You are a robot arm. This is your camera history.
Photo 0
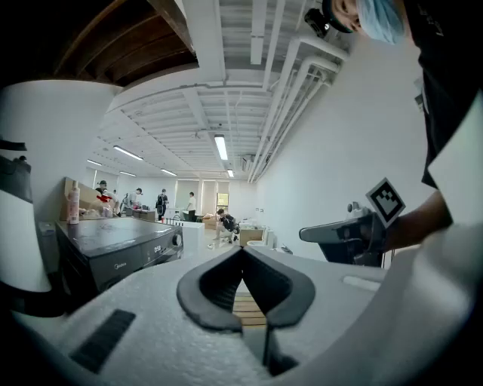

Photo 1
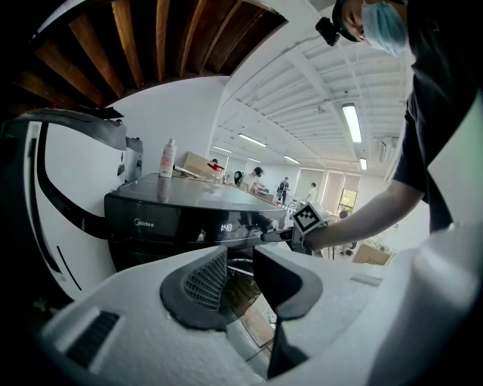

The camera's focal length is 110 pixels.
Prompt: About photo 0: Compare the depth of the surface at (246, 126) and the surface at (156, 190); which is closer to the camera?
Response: the surface at (246, 126)

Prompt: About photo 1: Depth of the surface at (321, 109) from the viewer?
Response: roughly 4 feet

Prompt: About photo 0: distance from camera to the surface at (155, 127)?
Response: roughly 7 feet

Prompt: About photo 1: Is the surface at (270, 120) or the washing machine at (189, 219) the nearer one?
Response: the washing machine at (189, 219)

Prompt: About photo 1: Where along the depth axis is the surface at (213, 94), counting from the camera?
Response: roughly 5 feet

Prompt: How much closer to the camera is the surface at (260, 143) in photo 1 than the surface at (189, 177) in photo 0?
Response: 3 feet

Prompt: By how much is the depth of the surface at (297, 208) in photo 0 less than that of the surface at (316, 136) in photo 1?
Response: 4 feet

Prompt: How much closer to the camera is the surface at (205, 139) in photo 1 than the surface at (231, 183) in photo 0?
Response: 12 feet

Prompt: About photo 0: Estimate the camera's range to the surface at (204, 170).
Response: roughly 16 feet

